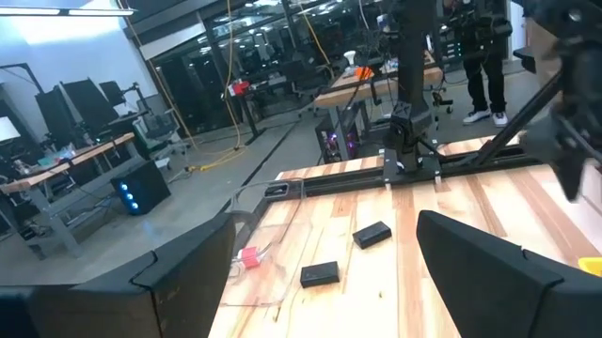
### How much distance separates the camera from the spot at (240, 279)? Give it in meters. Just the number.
0.57

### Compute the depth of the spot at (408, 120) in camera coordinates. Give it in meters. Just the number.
0.62

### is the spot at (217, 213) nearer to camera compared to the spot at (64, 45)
yes

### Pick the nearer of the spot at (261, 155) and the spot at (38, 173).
spot at (38, 173)

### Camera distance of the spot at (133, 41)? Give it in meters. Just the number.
4.73

